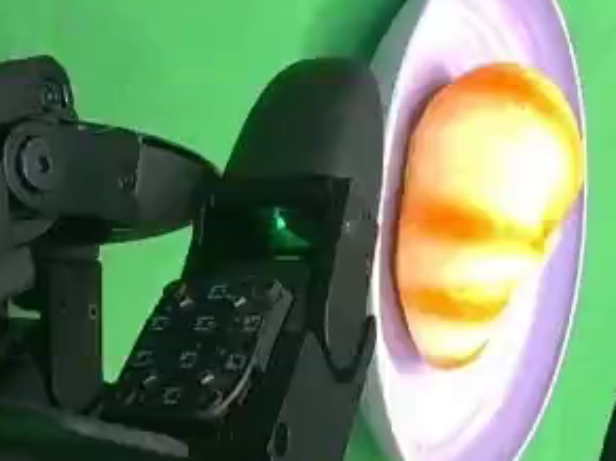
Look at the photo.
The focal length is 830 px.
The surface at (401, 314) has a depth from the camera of 30.5 cm.
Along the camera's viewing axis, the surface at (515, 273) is 29.2 cm out.
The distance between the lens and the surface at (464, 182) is 28.3 cm.
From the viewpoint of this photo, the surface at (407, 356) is 31.2 cm away.
